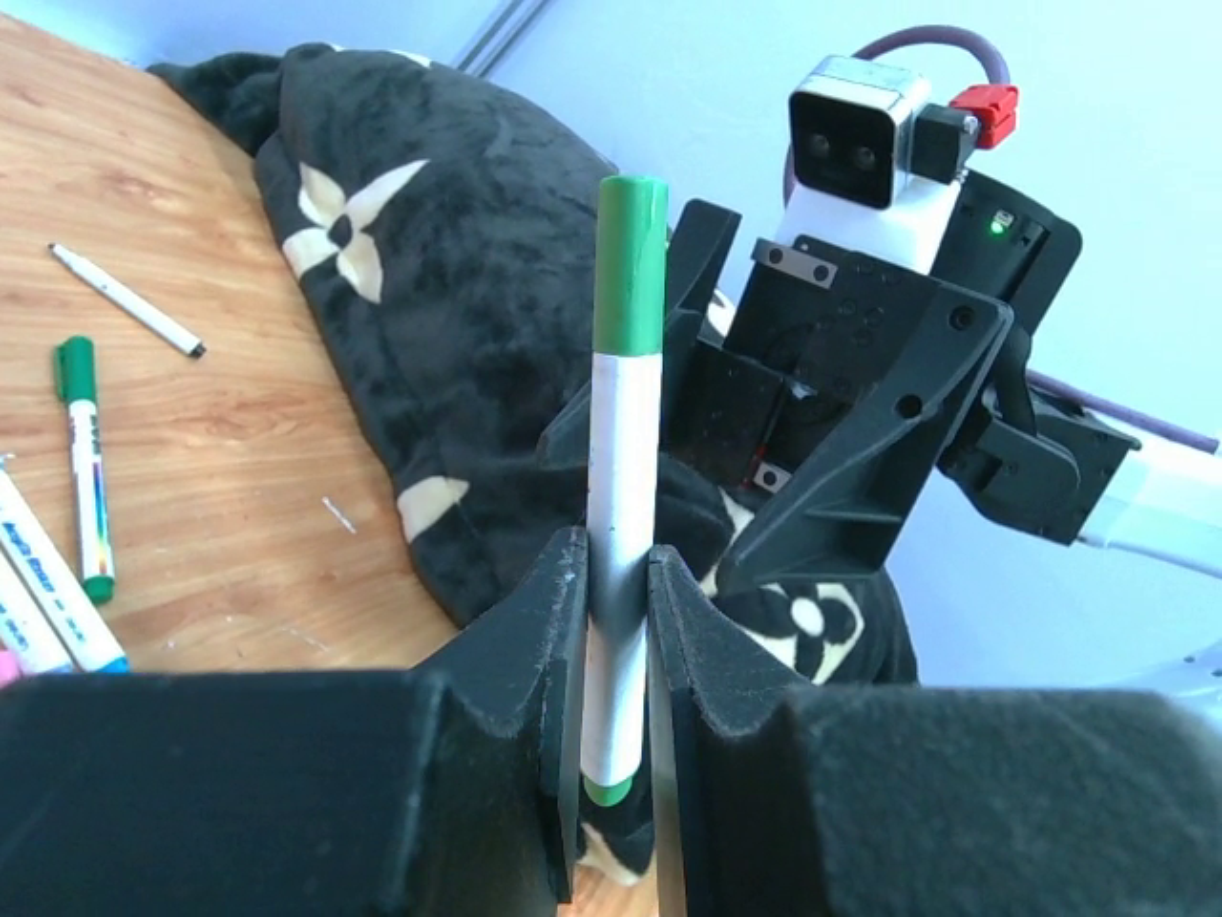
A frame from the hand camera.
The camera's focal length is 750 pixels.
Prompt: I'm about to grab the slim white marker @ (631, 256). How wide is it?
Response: 0.012 m

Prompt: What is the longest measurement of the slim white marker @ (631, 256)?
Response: 0.121 m

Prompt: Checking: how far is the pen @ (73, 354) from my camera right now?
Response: 0.336 m

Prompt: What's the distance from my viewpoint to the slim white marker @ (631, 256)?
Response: 0.127 m

